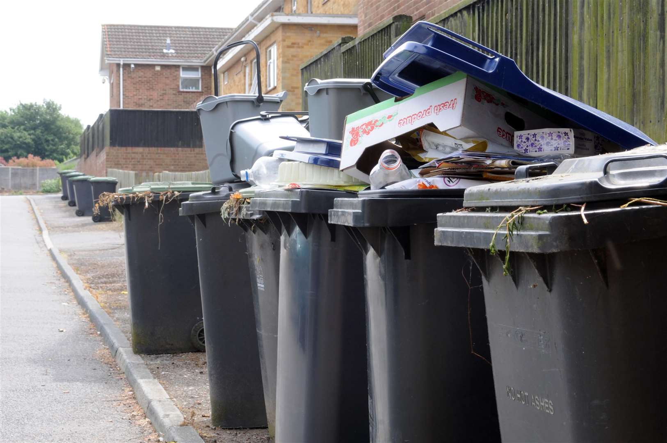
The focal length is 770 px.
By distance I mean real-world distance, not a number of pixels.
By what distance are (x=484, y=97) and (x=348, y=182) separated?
0.84m

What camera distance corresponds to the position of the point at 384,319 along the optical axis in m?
2.83

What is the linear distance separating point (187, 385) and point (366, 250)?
3363 mm

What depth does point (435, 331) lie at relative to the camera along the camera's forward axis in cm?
276

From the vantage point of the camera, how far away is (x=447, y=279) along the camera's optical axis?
2770 millimetres

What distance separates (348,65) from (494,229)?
9.62m

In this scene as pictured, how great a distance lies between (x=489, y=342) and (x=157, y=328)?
4.81m

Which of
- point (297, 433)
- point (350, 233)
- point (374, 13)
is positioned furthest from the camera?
point (374, 13)

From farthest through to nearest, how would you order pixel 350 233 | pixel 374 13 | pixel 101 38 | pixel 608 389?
pixel 101 38
pixel 374 13
pixel 350 233
pixel 608 389

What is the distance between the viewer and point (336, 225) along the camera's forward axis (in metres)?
3.45

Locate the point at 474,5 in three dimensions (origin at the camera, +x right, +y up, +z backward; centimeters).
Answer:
(139, 213, -764)

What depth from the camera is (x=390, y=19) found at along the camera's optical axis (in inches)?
387

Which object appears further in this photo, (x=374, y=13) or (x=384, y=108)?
(x=374, y=13)

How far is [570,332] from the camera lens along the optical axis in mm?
1981

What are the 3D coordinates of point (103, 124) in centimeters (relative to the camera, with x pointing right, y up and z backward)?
(-925, 391, -3119)

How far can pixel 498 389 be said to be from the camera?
7.62ft

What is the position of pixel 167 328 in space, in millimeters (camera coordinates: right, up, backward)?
(-1439, -925, -6695)

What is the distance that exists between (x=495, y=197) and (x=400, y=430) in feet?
3.42

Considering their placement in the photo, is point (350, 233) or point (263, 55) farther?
point (263, 55)

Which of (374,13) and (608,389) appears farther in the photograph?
(374,13)

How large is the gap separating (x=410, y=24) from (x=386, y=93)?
15.6 ft

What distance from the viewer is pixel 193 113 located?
29.6m

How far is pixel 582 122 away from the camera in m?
3.09
